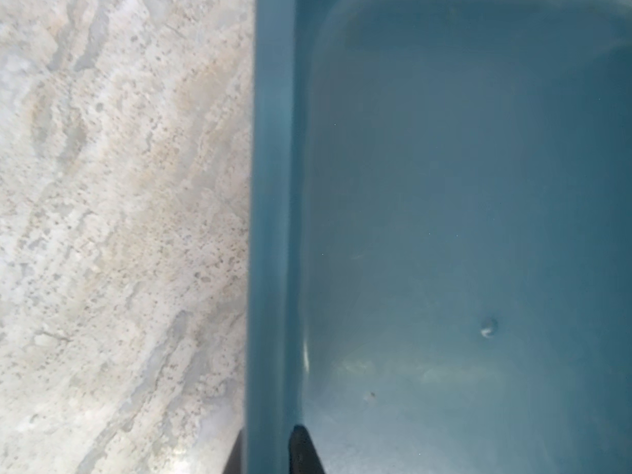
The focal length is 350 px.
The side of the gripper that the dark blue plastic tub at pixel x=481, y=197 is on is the right.
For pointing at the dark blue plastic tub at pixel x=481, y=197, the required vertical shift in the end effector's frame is up.
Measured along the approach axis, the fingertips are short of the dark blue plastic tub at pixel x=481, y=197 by 49 mm.
